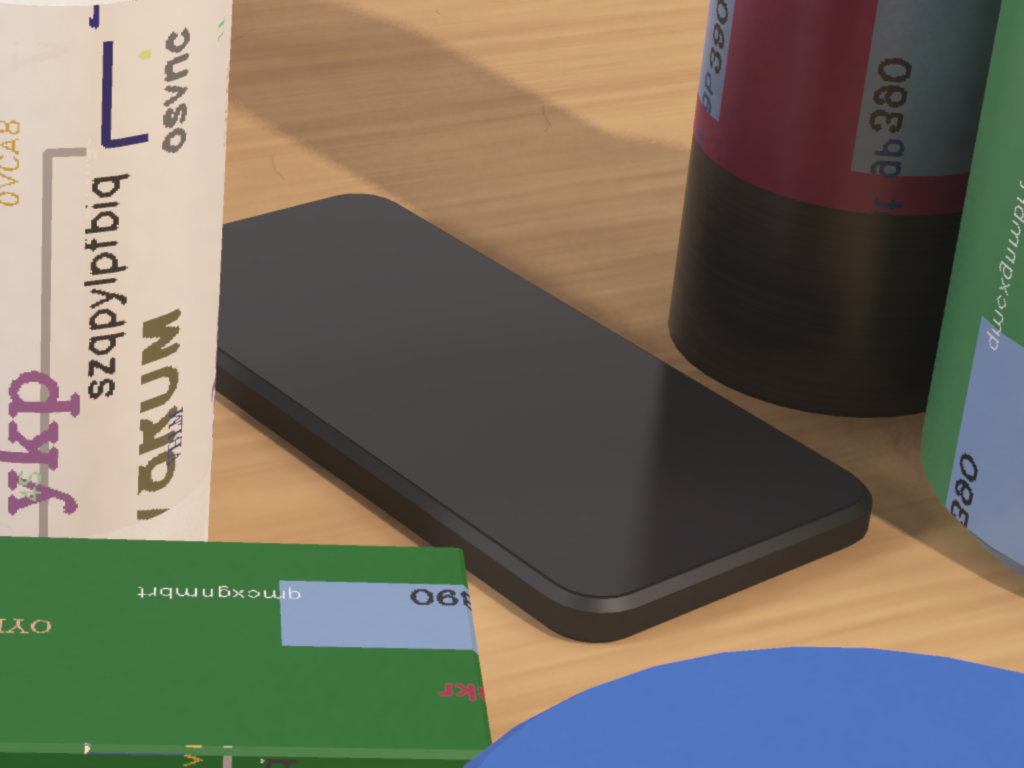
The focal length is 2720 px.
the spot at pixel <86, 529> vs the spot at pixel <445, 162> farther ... The spot at pixel <445, 162>
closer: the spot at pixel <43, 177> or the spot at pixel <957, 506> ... The spot at pixel <43, 177>
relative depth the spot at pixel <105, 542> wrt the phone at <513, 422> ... -107 mm
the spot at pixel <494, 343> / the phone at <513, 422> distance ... 29 mm
